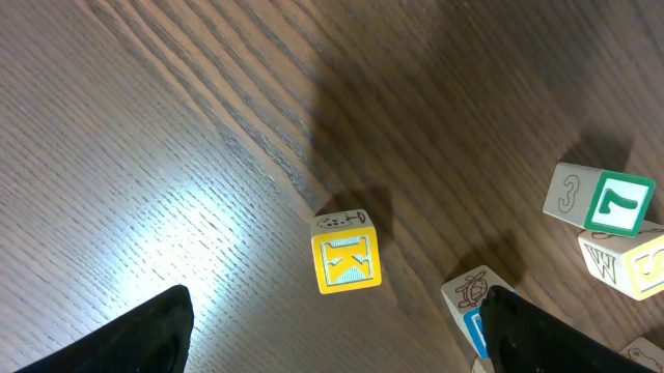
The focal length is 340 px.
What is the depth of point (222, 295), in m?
0.19
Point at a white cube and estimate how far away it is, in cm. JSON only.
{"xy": [464, 290], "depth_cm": 18.3}
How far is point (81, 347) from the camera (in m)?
0.06
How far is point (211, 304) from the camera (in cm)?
18.8
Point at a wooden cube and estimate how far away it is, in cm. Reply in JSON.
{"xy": [344, 241], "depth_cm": 15.4}
